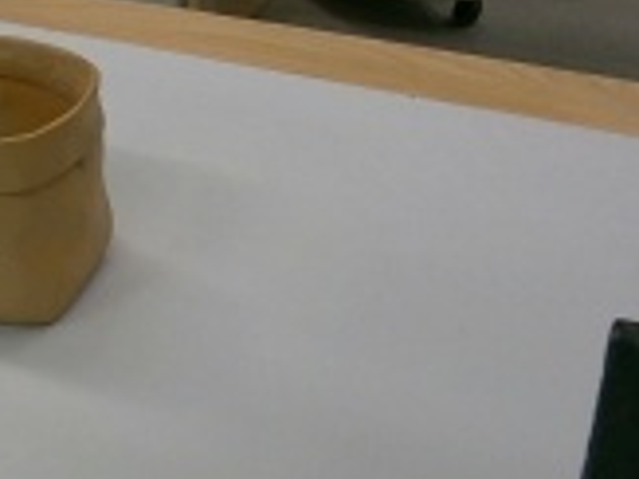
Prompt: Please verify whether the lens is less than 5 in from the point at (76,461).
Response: Nope

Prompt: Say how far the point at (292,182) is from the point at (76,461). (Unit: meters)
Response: I'd say 0.165 m.

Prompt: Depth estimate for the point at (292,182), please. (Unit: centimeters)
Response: 36.8 cm.

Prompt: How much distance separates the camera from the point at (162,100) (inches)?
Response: 16.4 in, roughly.

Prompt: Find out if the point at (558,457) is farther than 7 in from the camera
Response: Yep

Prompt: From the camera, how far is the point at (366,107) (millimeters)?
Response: 422 mm.

